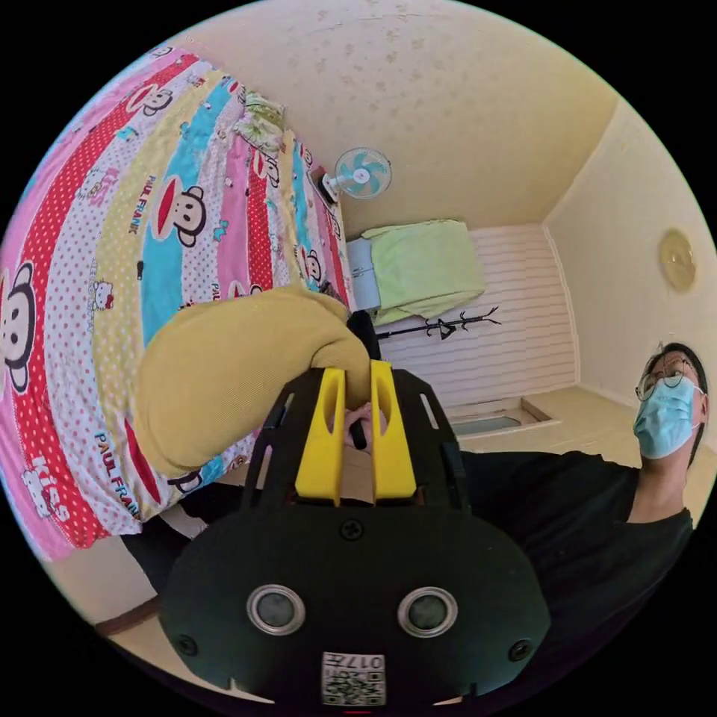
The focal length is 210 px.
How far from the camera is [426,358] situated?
2.271 metres

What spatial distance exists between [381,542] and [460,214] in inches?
97.68

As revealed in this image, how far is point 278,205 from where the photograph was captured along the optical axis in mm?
637

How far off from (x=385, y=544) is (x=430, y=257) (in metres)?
2.151

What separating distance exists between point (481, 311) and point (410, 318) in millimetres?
801

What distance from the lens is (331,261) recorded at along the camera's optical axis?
101.3 cm

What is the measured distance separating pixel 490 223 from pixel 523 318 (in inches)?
45.51

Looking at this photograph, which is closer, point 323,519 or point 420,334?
point 323,519

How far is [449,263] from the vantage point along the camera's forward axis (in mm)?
1773

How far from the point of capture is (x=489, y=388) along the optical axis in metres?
2.178

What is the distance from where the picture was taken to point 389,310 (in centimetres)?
203.3

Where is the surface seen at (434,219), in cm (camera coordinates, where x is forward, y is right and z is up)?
(176.7, 74.5, 147.7)

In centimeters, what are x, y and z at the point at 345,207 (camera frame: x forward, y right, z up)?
(147.9, -13.1, 132.1)

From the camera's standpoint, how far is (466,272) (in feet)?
5.777

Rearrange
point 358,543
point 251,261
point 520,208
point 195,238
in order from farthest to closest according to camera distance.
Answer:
point 520,208, point 251,261, point 195,238, point 358,543

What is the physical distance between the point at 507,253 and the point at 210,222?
8.912ft

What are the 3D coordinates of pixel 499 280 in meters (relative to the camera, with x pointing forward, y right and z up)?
(1.949, 1.547, 0.940)

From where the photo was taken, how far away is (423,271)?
1.813 metres

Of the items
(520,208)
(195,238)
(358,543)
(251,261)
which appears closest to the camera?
(358,543)

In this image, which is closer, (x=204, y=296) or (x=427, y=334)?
(x=204, y=296)

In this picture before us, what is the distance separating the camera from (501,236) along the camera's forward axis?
1.862 m

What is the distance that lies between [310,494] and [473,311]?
2418mm
